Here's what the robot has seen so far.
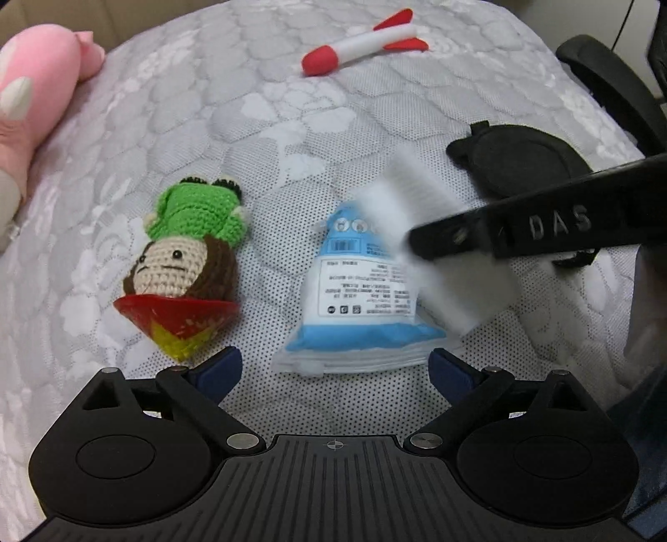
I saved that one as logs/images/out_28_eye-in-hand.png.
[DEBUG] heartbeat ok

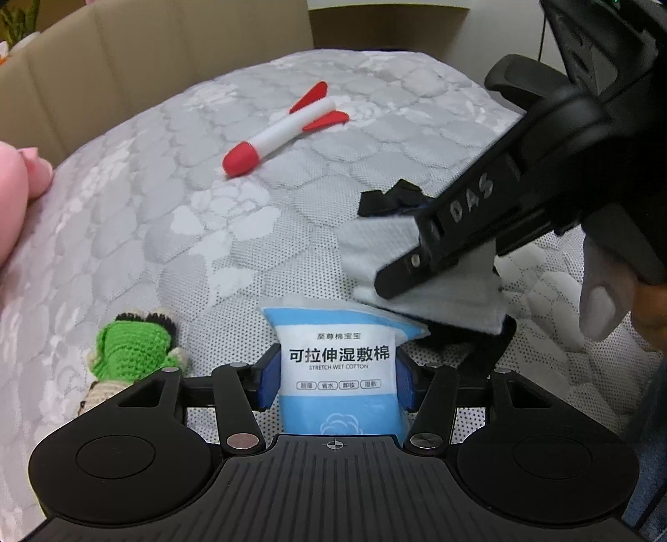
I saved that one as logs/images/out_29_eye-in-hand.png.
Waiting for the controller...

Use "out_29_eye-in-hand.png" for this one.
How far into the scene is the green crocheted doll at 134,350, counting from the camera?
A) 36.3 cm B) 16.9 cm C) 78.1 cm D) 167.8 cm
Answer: B)
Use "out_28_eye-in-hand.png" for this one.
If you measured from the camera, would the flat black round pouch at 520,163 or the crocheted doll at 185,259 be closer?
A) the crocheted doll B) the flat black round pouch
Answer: A)
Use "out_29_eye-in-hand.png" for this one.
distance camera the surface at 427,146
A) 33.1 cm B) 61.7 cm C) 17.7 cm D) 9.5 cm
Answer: A)
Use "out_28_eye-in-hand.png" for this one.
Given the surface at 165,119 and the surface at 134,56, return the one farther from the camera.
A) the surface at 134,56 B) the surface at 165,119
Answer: A)
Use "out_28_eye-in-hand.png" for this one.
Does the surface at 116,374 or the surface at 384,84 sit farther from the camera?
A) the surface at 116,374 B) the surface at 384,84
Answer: B)
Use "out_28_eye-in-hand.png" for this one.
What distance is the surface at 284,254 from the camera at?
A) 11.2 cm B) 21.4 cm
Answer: B)
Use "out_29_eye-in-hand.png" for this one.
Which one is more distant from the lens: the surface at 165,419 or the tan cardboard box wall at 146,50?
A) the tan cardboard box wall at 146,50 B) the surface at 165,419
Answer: A)
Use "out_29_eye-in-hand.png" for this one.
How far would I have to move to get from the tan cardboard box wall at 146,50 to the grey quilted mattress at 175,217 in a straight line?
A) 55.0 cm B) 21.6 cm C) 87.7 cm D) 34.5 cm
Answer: A)
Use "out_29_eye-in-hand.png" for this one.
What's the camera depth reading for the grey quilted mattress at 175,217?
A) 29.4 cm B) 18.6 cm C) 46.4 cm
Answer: A)
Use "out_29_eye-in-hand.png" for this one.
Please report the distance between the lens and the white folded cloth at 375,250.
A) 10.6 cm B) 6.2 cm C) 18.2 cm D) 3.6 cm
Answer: C)
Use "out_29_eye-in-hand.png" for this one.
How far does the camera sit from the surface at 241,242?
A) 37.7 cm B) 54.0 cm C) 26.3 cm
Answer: C)
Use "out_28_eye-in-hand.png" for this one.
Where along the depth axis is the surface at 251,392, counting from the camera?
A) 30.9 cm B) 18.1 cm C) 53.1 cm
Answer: B)
